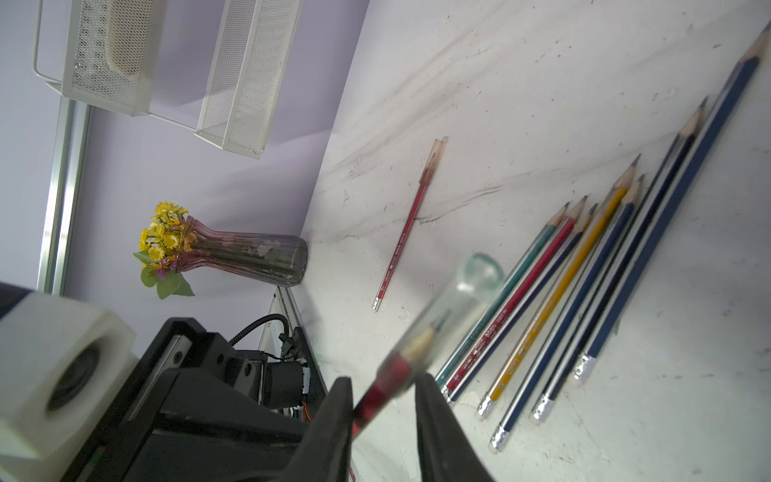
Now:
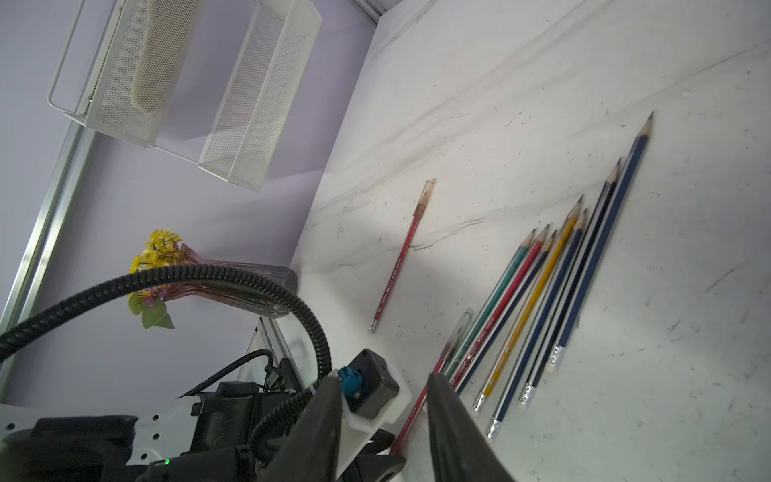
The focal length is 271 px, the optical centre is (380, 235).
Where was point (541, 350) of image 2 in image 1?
[564, 356]
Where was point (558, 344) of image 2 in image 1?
[587, 352]
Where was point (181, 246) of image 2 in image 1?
[187, 218]
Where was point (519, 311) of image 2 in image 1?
[538, 304]
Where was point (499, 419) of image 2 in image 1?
[506, 429]
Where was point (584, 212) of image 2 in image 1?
[640, 180]
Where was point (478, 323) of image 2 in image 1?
[488, 314]
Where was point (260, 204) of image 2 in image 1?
[266, 171]
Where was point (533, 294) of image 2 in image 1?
[559, 285]
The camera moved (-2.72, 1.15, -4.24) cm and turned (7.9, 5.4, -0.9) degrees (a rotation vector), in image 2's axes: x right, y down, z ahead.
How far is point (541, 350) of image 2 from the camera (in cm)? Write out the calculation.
Match in image 1: (564, 356)
Lens distortion: small
Without the rotation = (564, 356) rotated by (-7.9, -5.4, 0.9) degrees = (538, 398)
Shift in y = 398 - 350 = 48 px
Pixels from centre = 398 - 235 = 163 px
Depth = (focal length * move down - pixels from centre * move ahead) / shift = (271 * 1.15 - 163 * (-4.24)) / 48 = (311.65 - (-691.12)) / 48 = 1002.77 / 48 = 20.9 cm
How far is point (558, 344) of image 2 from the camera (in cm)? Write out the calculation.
Match in image 1: (587, 352)
Lens distortion: small
Without the rotation = (587, 352) rotated by (-7.9, -5.4, 0.9) degrees = (560, 393)
Shift in y = 393 - 344 = 49 px
Pixels from centre = 393 - 235 = 158 px
Depth = (focal length * move down - pixels from centre * move ahead) / shift = (271 * 1.15 - 158 * (-4.24)) / 49 = (311.65 - (-669.92)) / 49 = 981.57 / 49 = 20.0 cm
